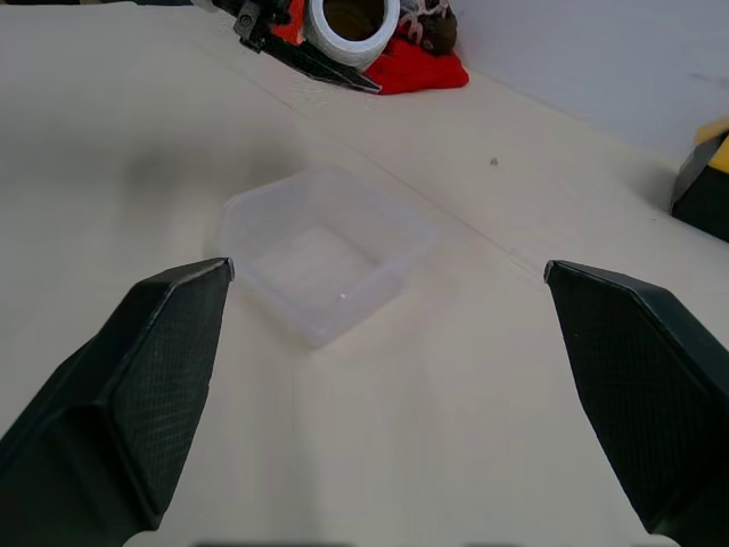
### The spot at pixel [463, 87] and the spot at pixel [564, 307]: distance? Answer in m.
about 0.697 m

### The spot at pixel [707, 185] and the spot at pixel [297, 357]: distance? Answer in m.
about 0.484 m

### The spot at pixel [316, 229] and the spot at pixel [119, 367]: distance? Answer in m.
about 0.301 m

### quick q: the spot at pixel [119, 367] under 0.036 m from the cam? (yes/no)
no

